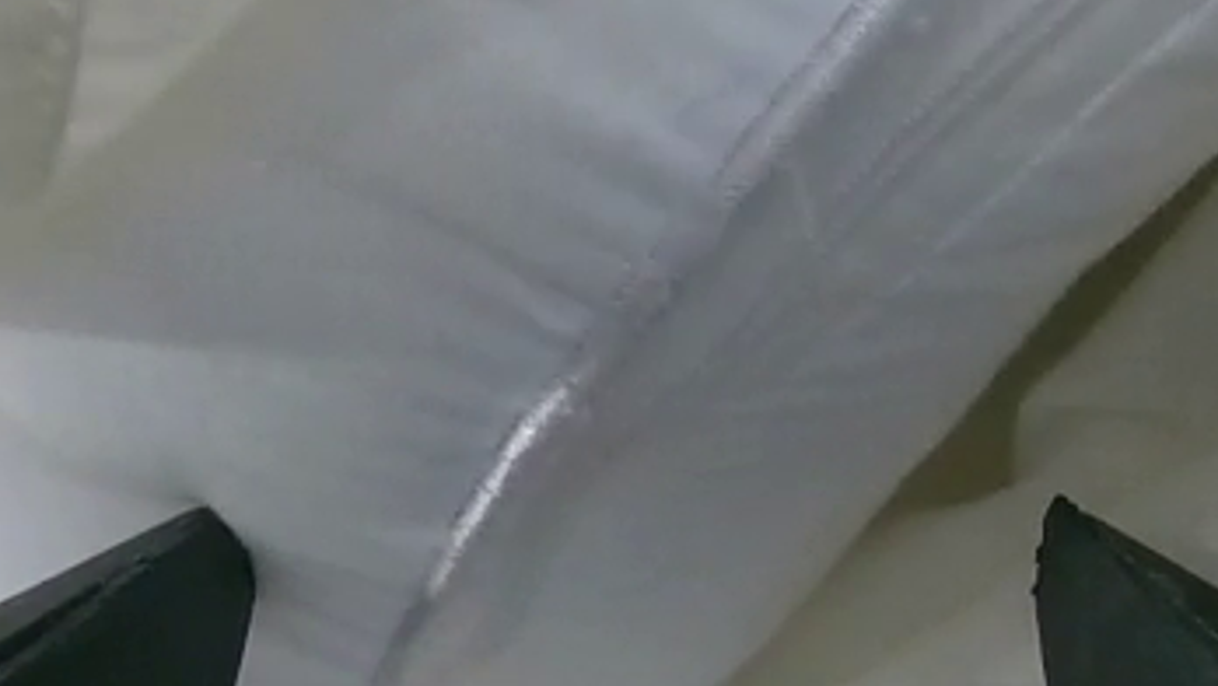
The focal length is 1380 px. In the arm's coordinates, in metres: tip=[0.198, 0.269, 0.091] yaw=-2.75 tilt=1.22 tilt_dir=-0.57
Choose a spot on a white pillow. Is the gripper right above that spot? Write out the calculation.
White pillow: at (694, 141)
Spot straight below the gripper: (637, 548)
Offset right in the image ≈ 0.040 m
Offset up in the image ≈ 0.037 m
Image right, in the arm's axes = (cos(yaw), sin(yaw)) = (cos(-2.75), sin(-2.75)) = (-0.924, -0.382)
Image up, in the arm's axes = (-sin(yaw), cos(yaw)) = (0.382, -0.924)
Move = offset right · image right + offset up · image up = 0.040 · (-0.924, -0.382) + 0.037 · (0.382, -0.924) = (-0.023, -0.049) m
New position = tip + move = (0.198, 0.269) + (-0.023, -0.049) = (0.175, 0.220) m
Distance to move = √((-0.023)² + (-0.049)²) = 0.054 m
Lined up (within 0.02 m)? 0.054 ≥ 0.02, so no
